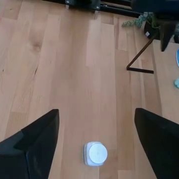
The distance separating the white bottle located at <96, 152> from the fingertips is 244 millimeters.
